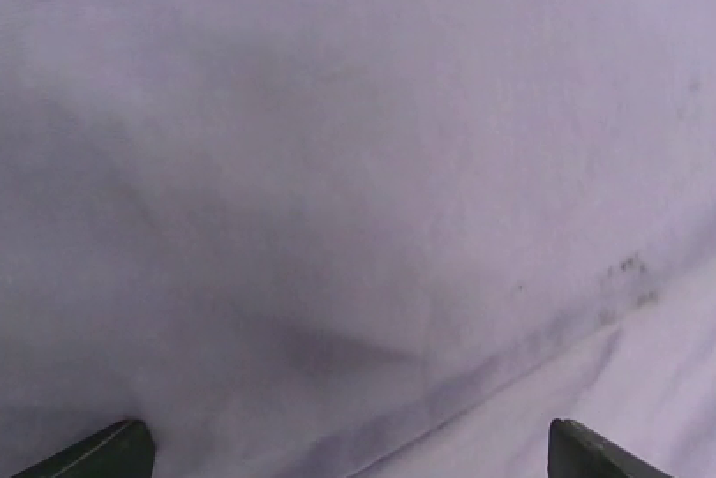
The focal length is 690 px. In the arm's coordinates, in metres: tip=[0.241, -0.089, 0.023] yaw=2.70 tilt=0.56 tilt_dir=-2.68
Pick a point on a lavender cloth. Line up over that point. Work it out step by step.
Lavender cloth: at (350, 189)
Going straight down, the gripper lands at: (323, 399)
Gap right in the picture ≈ 0.008 m
Gap up in the picture ≈ 0.048 m
Picture right, in the arm's axes = (cos(yaw), sin(yaw)) = (cos(2.70), sin(2.70)) = (-0.904, 0.427)
Picture up, in the arm's axes = (-sin(yaw), cos(yaw)) = (-0.427, -0.904)
Move = gap right × picture right + gap up × picture up = 0.008 × (-0.904, 0.427) + 0.048 × (-0.427, -0.904) = (-0.028, -0.040) m
New position = tip + move = (0.241, -0.089) + (-0.028, -0.040) = (0.213, -0.129) m
Length of the move = √((-0.028)² + (-0.040)²) = 0.049 m
Already lined up (within 0.02 m)? 0.049 ≥ 0.02, so no
